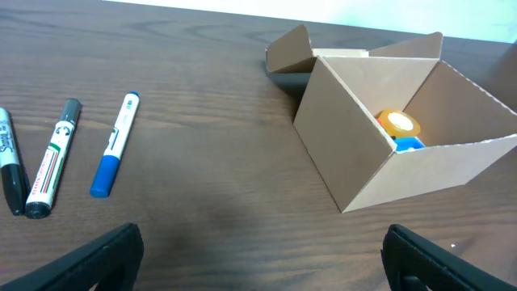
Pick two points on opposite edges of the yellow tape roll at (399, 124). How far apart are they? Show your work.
True span ≈ 5.3 cm
Edges: (384, 110), (410, 136)
Span in pixels = √((410 − 384)² + (136 − 110)²) = 37 px
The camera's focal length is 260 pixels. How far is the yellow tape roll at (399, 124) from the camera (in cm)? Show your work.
Depth = focal length × true span / span in pixels = 260 × 5.3 / 37 = 37.2 cm
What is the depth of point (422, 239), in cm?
7.9
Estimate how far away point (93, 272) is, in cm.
6.9
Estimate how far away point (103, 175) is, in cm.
23.1
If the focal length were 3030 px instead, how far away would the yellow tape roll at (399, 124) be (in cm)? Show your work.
Depth = focal length × true span / span in pixels = 3030 × 5.3 / 37 = 434.0 cm
